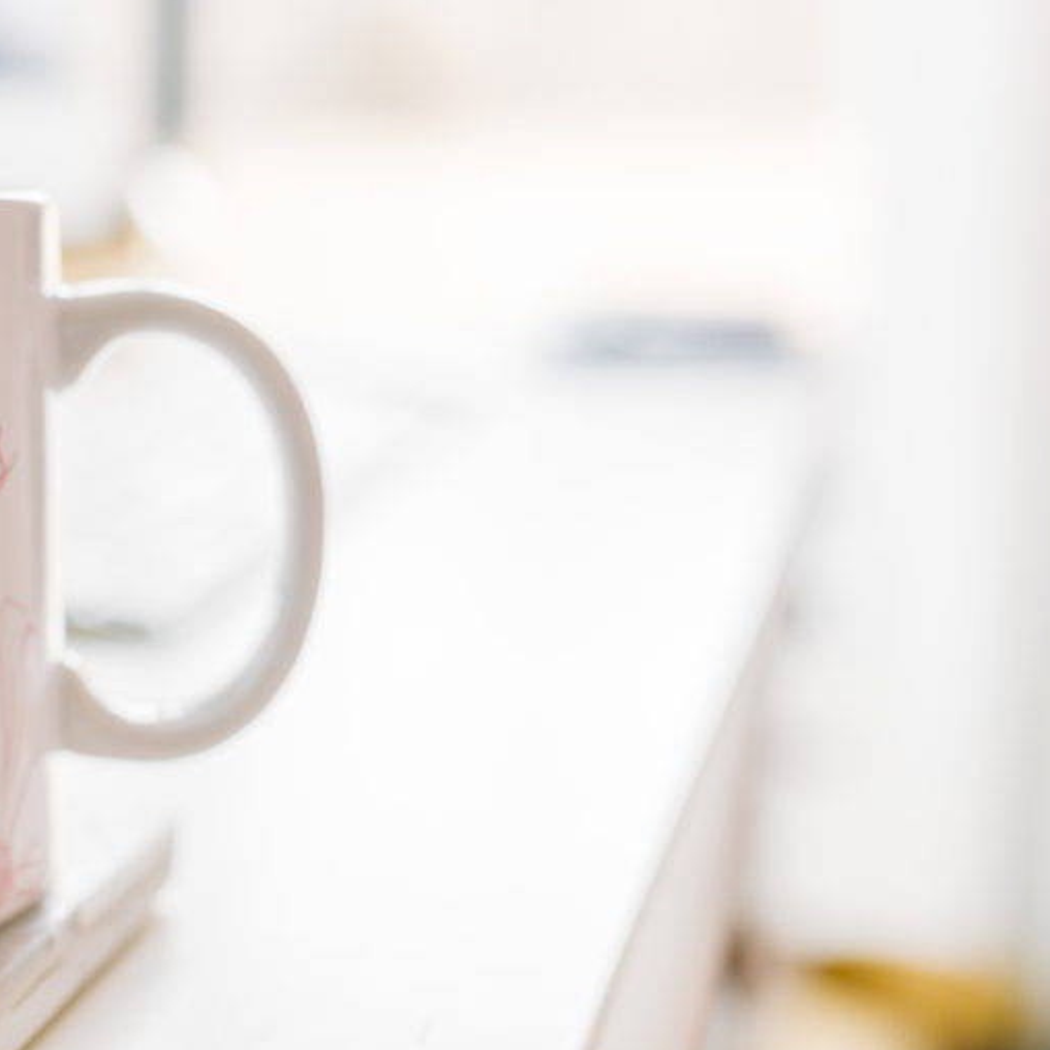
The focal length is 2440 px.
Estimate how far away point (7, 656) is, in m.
0.332
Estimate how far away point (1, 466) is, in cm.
33.0
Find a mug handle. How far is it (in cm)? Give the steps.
Location: (298, 513)
Endpoints: (187, 294), (211, 745)
Span in pixels = sqrt((211 - 187)^2 + (745 - 294)^2) = 452 px
True span: about 6.5 cm
Distance = focal length * true span / span in pixels = 2440 * 6.5 / 452 = 35.1 cm
